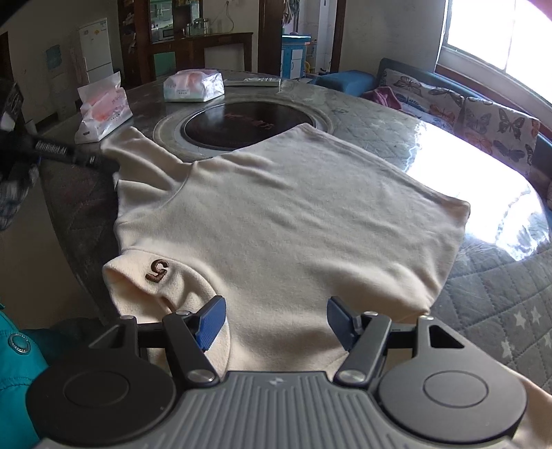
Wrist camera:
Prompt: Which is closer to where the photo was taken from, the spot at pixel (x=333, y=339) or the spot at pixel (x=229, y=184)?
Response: spot at pixel (x=333, y=339)

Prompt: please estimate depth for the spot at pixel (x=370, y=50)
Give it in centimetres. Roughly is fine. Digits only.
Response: 150

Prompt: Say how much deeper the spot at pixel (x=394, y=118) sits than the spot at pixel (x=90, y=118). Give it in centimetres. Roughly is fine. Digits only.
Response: 13

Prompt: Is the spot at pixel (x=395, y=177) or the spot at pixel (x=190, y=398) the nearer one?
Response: spot at pixel (x=190, y=398)

